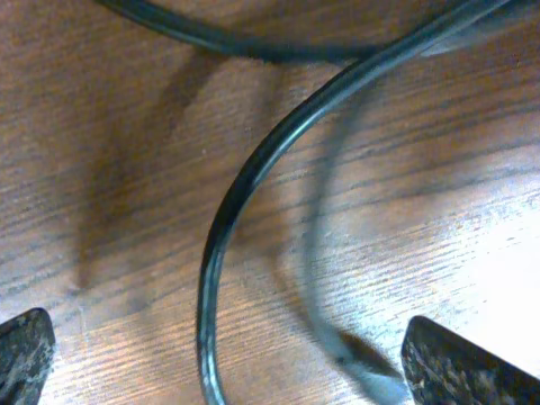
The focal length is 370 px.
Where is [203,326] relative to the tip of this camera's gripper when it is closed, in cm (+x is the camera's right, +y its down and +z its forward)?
(-1.2, 0.7, 2.3)

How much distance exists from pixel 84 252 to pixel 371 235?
0.093 metres

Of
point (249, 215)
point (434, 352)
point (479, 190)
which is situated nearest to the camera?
point (434, 352)

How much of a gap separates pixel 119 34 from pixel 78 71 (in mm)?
15

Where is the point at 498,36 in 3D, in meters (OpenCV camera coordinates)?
(0.072, -0.053, 0.122)

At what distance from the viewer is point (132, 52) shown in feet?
0.307

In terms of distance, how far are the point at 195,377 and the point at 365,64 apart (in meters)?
0.115

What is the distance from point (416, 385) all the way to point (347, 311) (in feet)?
0.135

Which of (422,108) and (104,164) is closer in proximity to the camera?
(104,164)

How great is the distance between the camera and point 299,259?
0.405ft

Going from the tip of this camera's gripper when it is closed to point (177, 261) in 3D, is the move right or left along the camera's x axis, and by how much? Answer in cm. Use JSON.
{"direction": "left", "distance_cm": 1.9}

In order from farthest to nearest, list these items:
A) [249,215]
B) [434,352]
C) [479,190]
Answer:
[479,190], [249,215], [434,352]

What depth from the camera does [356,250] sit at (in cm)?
12.9

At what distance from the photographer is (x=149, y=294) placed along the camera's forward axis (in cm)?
11.2

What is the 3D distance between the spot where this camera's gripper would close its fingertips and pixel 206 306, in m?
0.023

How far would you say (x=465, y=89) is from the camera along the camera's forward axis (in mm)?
124

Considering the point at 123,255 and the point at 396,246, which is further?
the point at 396,246

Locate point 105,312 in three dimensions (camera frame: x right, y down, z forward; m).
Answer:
(-0.051, 0.034, 0.109)

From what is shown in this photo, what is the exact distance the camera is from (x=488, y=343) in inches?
6.21

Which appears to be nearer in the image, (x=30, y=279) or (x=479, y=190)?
(x=30, y=279)

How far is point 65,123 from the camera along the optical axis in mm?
93

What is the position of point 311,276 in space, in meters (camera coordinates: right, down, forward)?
(0.014, 0.025, 0.126)

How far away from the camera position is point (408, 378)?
9.9 cm

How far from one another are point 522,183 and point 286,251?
0.091m

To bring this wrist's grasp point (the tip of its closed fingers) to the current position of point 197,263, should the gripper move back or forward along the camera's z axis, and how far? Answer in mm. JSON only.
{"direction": "forward", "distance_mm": 19}

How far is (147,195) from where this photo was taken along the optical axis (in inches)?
4.09

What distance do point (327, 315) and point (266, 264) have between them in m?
0.032
